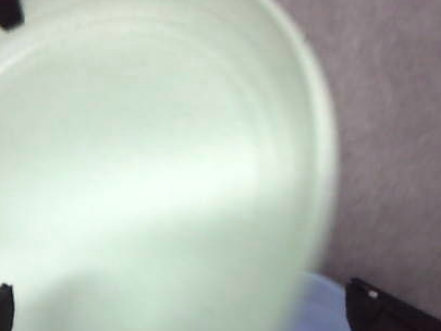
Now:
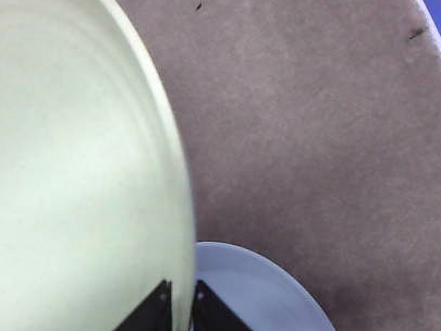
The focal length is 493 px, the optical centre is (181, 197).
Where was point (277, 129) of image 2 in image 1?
[369, 166]
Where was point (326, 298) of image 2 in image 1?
out of view
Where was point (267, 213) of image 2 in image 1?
[346, 248]
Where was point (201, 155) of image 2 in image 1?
hidden
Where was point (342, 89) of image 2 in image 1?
out of view
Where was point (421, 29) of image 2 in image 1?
out of view
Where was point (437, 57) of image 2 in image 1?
out of view
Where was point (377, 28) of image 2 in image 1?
out of view
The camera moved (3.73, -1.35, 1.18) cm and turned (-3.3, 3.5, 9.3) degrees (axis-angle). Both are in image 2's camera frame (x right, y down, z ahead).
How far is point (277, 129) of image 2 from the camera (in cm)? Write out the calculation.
In image 1: (369, 166)
Lens distortion: small
With the camera's turn undone = (369, 166) rotated by (3.3, -3.5, -9.3) degrees = (327, 111)
Parallax in x = 327 − 277 = 50 px
Pixels from centre = 327 − 181 = 146 px
Depth = (focal length × move right − pixels from centre × move ahead) / parallax = (493 × 3.73 − 146 × 1.18) / 50 = (1838.89 − 172.28) / 50 = 1666.61 / 50 = 33.3 cm
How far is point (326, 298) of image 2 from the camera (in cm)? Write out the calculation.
In image 1: out of view, so can't triangulate
Depth by eye ≈ 32.2 cm
